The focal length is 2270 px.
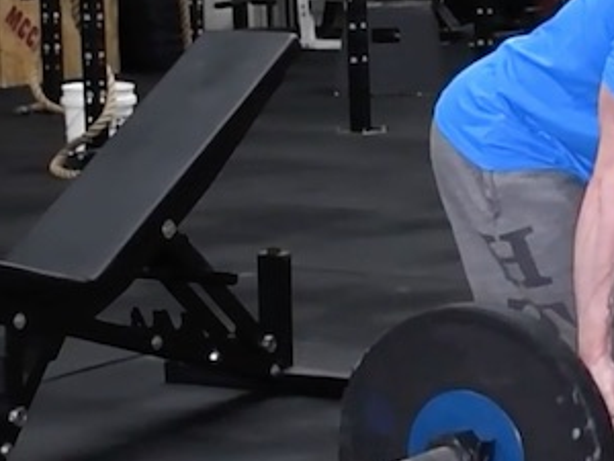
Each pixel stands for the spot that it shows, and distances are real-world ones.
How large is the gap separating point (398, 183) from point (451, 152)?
15.5ft

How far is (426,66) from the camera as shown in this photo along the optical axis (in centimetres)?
996

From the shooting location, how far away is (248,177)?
25.5 feet

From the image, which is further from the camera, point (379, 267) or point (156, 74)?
point (156, 74)

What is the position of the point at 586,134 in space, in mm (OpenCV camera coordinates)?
(329, -113, 2664)

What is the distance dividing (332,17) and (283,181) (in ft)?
16.5

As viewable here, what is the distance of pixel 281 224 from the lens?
265 inches

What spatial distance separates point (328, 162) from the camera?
318 inches

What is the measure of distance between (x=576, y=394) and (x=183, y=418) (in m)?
2.07

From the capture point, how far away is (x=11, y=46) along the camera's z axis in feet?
35.9

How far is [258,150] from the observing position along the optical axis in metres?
8.49

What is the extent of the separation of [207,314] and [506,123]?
1787mm

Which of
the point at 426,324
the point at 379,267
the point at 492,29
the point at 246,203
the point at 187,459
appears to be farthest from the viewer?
the point at 492,29

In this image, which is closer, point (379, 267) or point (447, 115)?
point (447, 115)

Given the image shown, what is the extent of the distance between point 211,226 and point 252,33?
7.70 feet

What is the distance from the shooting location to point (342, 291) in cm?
559

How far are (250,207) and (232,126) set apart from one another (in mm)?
2840

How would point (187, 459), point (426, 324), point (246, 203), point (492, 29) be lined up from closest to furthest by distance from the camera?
1. point (426, 324)
2. point (187, 459)
3. point (246, 203)
4. point (492, 29)

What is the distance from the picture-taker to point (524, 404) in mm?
2412

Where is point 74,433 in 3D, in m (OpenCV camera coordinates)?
(-0.44, 0.38, 4.29)

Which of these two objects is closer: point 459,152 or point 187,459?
point 459,152

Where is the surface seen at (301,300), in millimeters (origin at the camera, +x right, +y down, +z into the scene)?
(-12, 169, 5502)

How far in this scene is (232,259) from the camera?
6.13 metres
